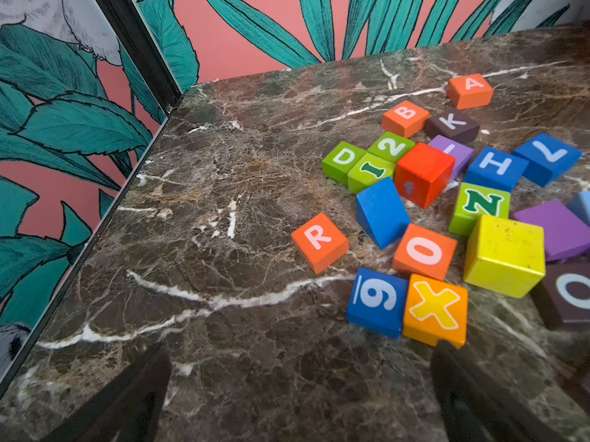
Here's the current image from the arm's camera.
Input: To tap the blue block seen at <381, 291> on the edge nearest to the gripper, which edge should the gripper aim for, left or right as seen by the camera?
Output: left
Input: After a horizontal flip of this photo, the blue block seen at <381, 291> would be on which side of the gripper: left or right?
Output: left
